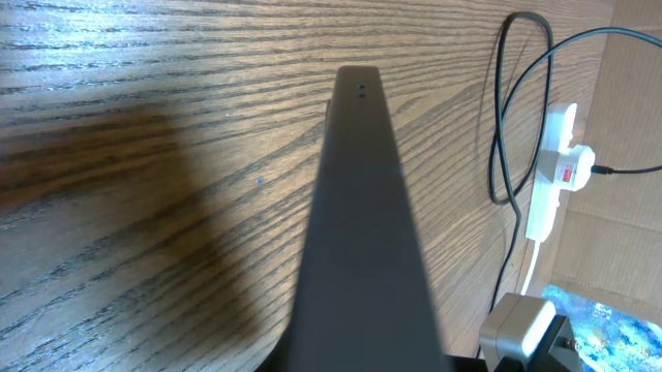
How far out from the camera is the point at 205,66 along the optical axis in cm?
11.4

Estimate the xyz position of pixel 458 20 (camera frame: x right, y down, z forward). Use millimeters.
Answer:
(86, -113, 226)

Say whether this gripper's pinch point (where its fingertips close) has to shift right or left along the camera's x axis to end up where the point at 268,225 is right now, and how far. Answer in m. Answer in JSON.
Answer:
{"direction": "left", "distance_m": 0.027}

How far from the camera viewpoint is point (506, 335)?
0.17 meters

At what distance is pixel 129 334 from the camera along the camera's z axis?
116 millimetres

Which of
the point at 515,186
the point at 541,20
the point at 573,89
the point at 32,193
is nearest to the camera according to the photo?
the point at 32,193

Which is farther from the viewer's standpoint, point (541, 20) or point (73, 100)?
point (541, 20)

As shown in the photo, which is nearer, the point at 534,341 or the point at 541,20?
the point at 534,341

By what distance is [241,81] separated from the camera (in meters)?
0.12

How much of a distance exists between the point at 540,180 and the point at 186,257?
0.49 metres

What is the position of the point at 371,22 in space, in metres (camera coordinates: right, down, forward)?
(0.020, -0.082, 0.167)

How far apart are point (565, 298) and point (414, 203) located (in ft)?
2.81

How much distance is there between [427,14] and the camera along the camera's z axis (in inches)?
7.86

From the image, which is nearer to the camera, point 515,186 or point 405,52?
point 405,52

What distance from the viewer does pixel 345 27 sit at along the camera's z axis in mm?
155

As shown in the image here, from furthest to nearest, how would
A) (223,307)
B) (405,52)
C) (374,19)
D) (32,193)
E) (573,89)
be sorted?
(573,89) → (405,52) → (374,19) → (223,307) → (32,193)

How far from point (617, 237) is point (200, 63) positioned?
36.51 inches

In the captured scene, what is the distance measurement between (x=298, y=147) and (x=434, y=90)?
121mm

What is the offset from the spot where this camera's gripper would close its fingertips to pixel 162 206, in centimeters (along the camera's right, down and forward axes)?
(-5.7, -2.7, 1.9)

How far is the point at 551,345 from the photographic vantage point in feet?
0.53

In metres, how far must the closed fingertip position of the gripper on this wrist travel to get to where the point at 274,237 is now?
0.06

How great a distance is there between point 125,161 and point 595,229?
939 mm

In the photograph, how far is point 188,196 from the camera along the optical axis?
0.12 meters

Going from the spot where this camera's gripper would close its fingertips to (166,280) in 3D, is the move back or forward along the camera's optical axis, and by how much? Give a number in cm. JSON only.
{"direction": "forward", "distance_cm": 2.6}

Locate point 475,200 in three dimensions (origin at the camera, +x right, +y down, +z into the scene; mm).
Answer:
(139, 14, 326)

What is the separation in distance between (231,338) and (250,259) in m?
0.04

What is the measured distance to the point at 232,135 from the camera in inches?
4.99
